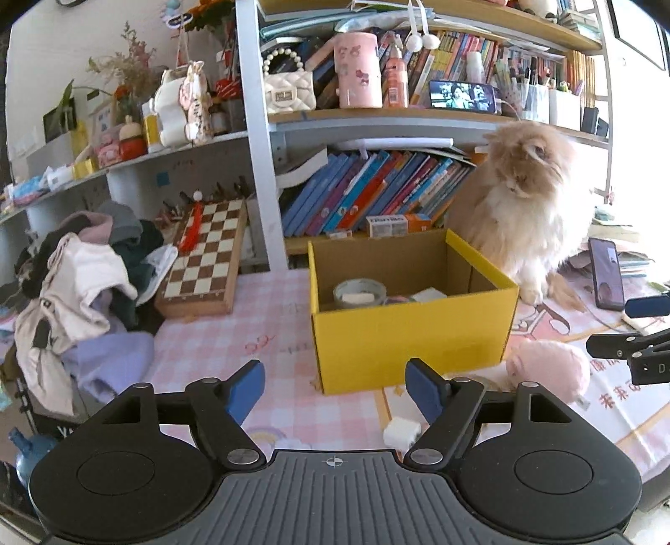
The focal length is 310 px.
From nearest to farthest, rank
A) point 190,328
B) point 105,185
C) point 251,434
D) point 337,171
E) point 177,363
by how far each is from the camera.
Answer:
point 251,434, point 177,363, point 190,328, point 337,171, point 105,185

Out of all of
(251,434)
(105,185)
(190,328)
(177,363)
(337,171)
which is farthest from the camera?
(105,185)

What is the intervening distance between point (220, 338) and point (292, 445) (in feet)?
0.779

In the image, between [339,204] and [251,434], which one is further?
[339,204]

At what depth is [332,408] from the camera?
1.108ft

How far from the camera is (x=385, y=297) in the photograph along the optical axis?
470 millimetres

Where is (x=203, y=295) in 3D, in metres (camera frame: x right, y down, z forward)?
(-0.227, 0.011, 0.501)

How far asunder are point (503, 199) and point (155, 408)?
1.623ft

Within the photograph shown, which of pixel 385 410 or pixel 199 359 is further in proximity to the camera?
pixel 199 359

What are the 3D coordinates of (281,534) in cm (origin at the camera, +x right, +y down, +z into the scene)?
(-0.9, 4.0, 3.9)

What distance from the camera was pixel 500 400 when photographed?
81mm

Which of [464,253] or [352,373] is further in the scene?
[464,253]

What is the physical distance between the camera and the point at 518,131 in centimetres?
34.3

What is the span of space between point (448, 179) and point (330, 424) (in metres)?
0.612

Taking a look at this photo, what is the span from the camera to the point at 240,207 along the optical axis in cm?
63.3

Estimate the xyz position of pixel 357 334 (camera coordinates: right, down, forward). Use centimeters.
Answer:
(2.1, 4.5, 31.1)

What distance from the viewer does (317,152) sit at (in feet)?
1.990

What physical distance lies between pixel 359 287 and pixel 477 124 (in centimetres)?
52.8

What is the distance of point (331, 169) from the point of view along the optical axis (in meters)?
0.663

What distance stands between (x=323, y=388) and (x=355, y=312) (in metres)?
0.112

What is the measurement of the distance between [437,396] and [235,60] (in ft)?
2.366

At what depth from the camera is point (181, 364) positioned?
0.416 m

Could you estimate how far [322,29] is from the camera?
466 millimetres
